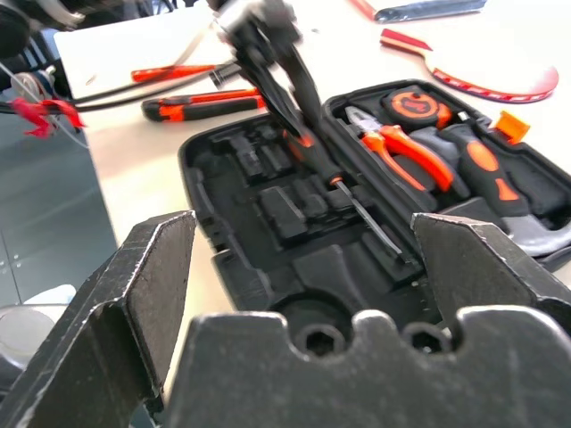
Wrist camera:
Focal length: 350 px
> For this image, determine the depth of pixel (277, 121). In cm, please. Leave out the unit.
31.3
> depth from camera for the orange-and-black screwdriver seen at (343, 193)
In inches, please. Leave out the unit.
10.8
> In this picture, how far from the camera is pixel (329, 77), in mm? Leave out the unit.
390
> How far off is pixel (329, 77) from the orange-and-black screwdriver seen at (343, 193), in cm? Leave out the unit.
17.9
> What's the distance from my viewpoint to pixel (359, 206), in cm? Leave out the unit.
26.5
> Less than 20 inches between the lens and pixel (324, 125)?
Yes
